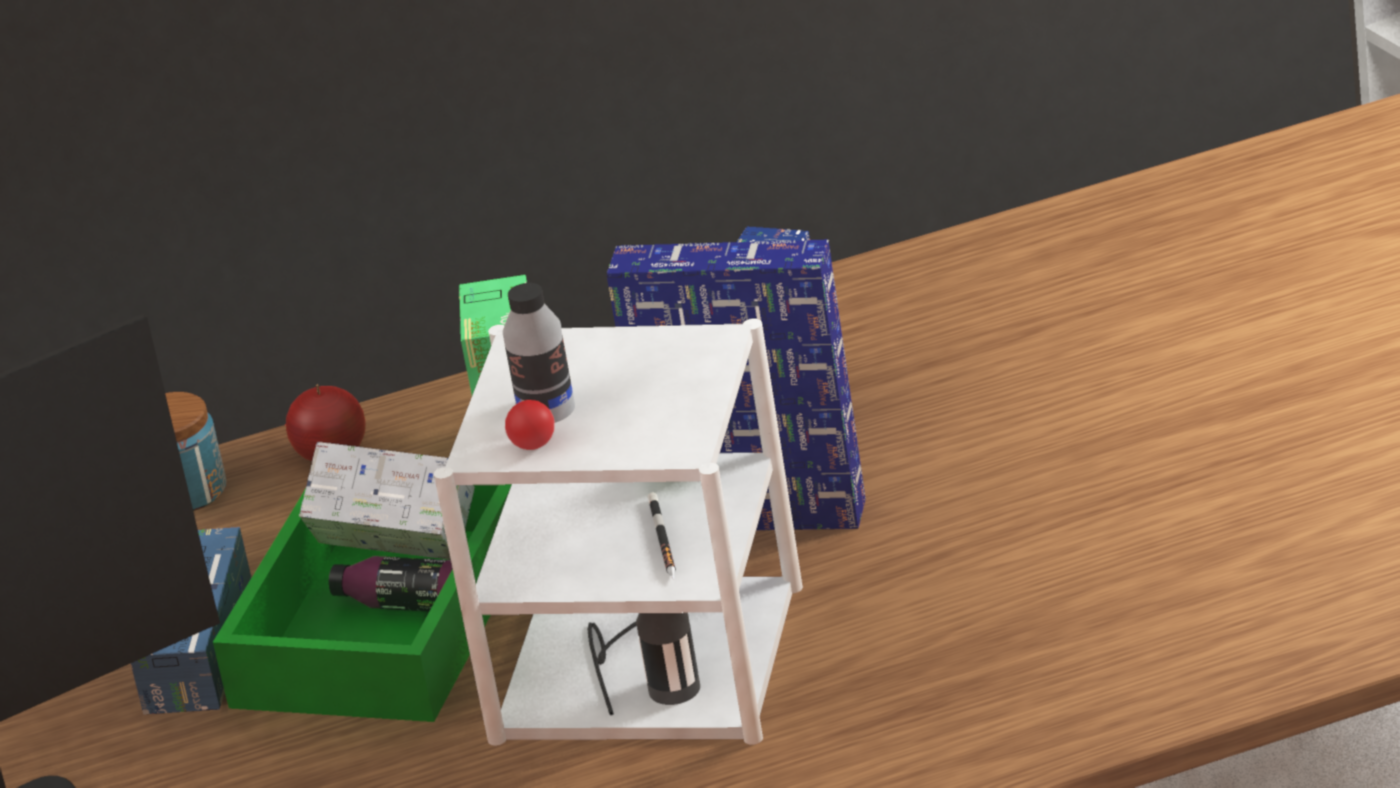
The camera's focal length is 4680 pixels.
From where the picture was taken, the ball at (x=529, y=425) is about 3.98 meters away.
Between the ball at (x=529, y=425) and the pen at (x=661, y=534), the distance is 0.19 meters.
From where the picture was taken, the box at (x=378, y=500) is about 4.28 meters away.
Between point (x=231, y=134) and the pen at (x=661, y=534), the one that lies farther from the camera is point (x=231, y=134).
Point (x=1010, y=654) lies at roughly 4.15 meters from the camera.
From the viewpoint of this photo, point (x=611, y=614) is 4.27 meters away.
Measured from the camera, the closer of point (x=64, y=299) and point (x=675, y=448) is point (x=675, y=448).
